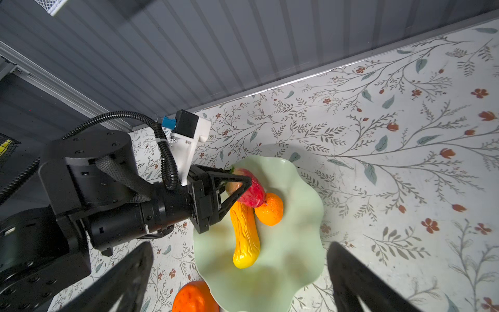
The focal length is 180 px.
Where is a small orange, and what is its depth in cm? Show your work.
Pixel: (269, 212)
Opposite edges: (263, 203), (281, 218)
Size in the image = √((281 - 263)² + (218 - 203)²) = 23 px
Physical size ≈ 4.1 cm
Depth = focal length · physical size / size in the image = 180 · 4.1 / 23 = 32.1 cm
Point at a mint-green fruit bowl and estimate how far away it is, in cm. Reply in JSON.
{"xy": [258, 288], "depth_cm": 25.8}
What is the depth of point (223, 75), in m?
0.52
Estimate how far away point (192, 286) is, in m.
0.29
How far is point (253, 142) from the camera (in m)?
0.43
